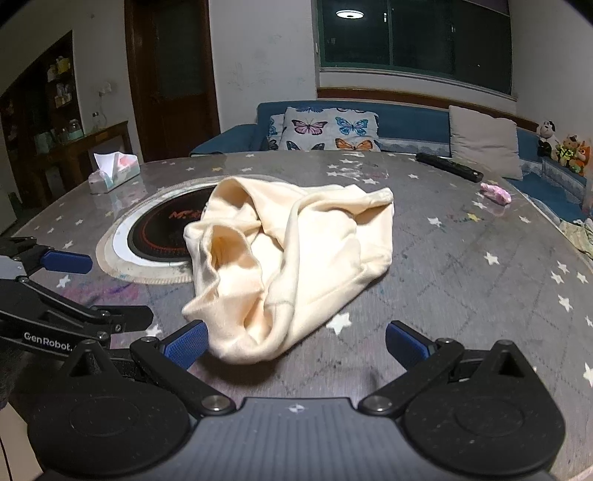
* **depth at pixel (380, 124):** 1.64 metres
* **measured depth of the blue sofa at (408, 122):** 1.61 metres
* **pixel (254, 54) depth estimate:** 1.64 metres
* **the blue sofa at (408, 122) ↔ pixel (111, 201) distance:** 1.80 metres
